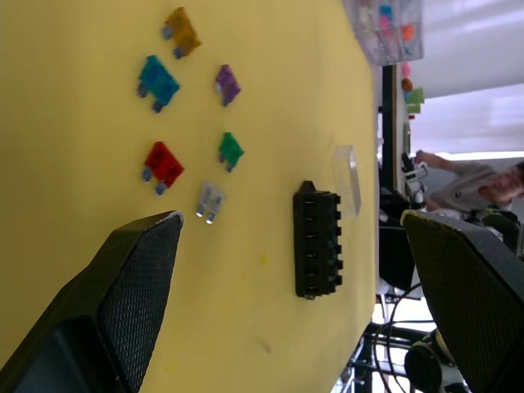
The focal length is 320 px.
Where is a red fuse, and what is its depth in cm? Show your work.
Pixel: (162, 165)
Endpoints: (147, 156), (173, 182)
Size in the image = √((173 − 147)² + (182 − 156)²) = 37 px
Real size ≈ 1.7 cm
Depth = focal length × real size / size in the image = 320 × 1.7 / 37 = 14.7 cm
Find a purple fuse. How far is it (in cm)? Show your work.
Pixel: (226, 86)
Endpoints: (219, 72), (233, 99)
Size in the image = √((233 − 219)² + (99 − 72)²) = 30 px
Real size ≈ 1.7 cm
Depth = focal length × real size / size in the image = 320 × 1.7 / 30 = 18.1 cm
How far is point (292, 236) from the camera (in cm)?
28.2
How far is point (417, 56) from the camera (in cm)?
76.4
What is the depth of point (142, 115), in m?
0.134
